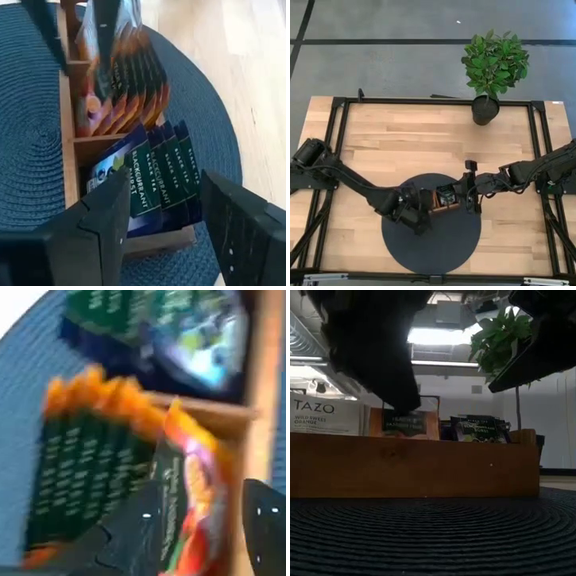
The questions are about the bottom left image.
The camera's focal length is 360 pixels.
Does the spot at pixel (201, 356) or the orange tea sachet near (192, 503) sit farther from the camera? spot at pixel (201, 356)
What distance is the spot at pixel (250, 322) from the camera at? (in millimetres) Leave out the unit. 173
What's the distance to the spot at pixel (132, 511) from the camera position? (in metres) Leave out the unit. 0.083
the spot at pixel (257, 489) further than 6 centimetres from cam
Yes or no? Yes
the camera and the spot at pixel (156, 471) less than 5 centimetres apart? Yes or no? No
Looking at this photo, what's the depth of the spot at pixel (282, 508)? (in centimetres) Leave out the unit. 8.2
